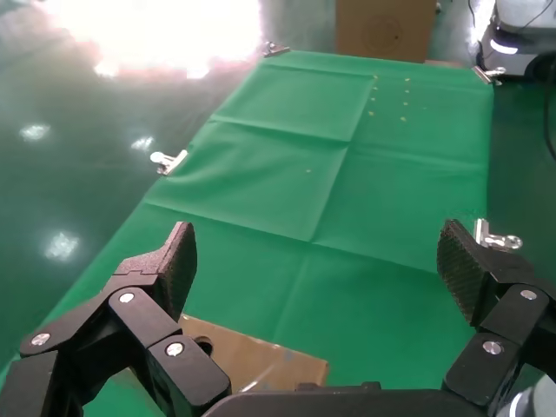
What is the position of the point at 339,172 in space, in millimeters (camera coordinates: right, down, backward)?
(122, -71, -746)

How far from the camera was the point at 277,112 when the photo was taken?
0.891 meters

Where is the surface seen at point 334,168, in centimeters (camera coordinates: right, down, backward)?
(11.4, -7.9, -76.0)

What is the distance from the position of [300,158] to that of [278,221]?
17.1cm

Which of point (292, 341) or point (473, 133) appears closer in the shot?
point (292, 341)

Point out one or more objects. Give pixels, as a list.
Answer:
- box (253, 360)

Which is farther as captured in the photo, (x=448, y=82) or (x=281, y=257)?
(x=448, y=82)

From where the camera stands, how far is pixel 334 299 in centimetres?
57.4

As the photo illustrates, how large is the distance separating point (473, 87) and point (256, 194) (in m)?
0.634

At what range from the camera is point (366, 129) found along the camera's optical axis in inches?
32.76

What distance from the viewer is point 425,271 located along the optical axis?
0.593 m

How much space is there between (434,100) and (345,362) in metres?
0.677

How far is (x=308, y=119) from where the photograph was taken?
0.868 m

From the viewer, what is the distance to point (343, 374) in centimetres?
49.7

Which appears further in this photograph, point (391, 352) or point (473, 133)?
point (473, 133)

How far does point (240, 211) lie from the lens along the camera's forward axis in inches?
27.20

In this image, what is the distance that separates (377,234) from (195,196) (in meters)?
0.338

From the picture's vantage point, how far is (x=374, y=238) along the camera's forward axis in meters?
0.640
